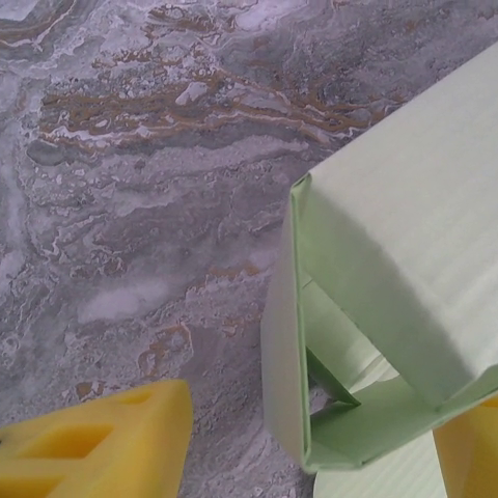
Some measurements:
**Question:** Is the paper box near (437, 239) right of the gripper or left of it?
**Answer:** right

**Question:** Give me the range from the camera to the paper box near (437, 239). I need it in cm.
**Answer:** approximately 6.2 centimetres

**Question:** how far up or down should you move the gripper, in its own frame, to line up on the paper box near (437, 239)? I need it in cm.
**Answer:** up by 4.6 centimetres

